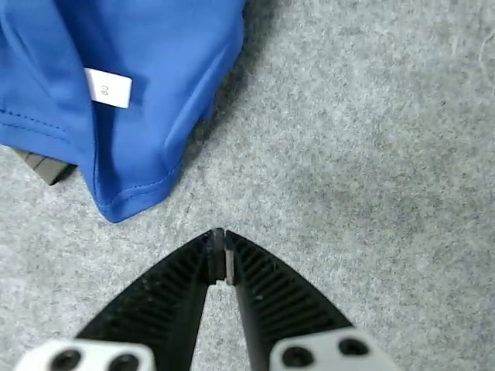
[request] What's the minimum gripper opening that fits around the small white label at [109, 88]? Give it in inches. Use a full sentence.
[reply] The width across the small white label at [109, 88] works out to 0.7in.
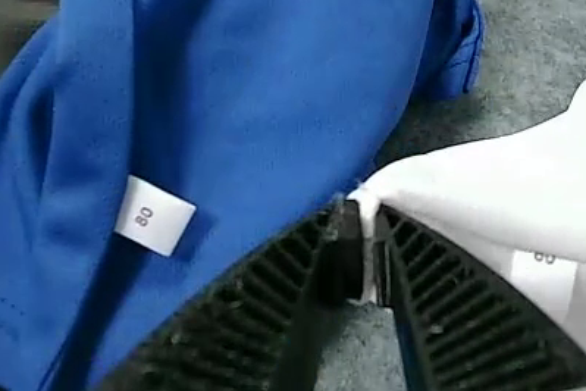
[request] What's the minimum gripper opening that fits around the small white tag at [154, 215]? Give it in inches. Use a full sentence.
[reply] The width across the small white tag at [154, 215] works out to 0.7in.
